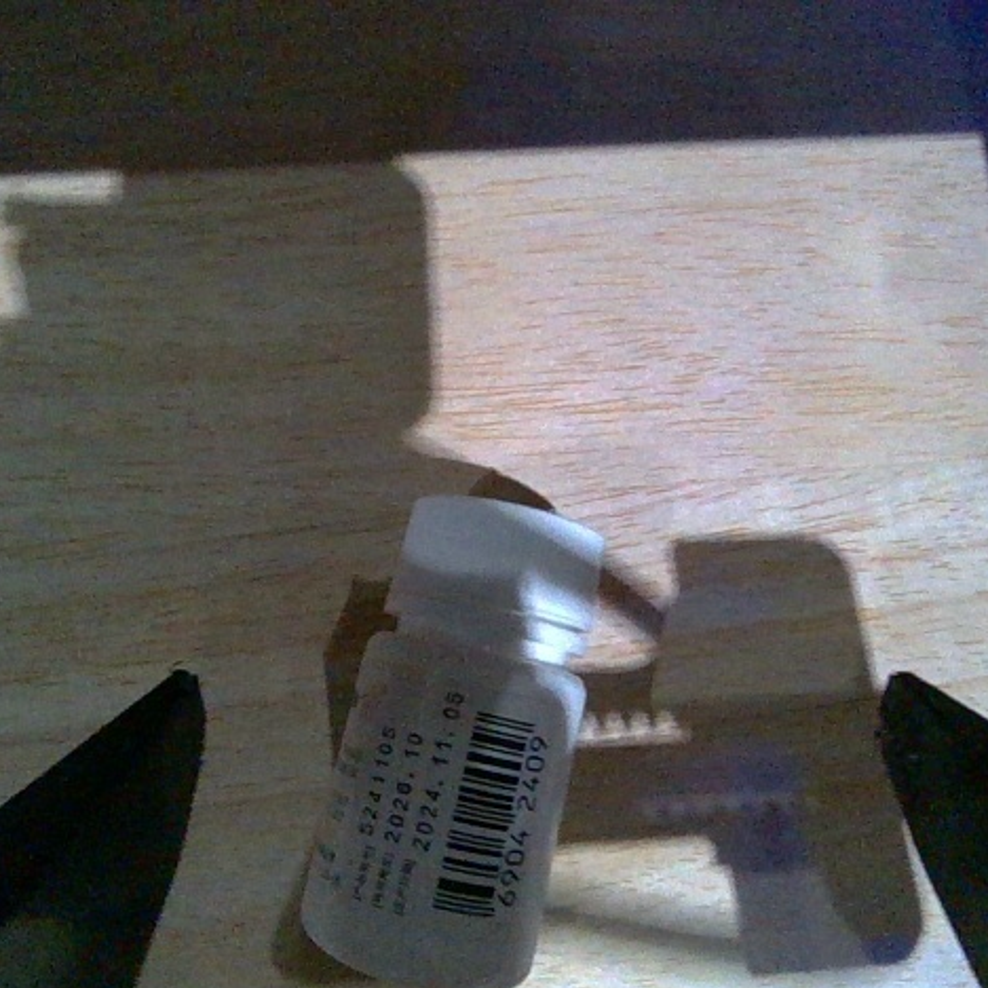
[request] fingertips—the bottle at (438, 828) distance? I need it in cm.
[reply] 1.8cm
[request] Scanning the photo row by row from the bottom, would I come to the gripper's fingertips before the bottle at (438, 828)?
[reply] no
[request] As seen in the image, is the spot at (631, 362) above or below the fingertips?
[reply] above
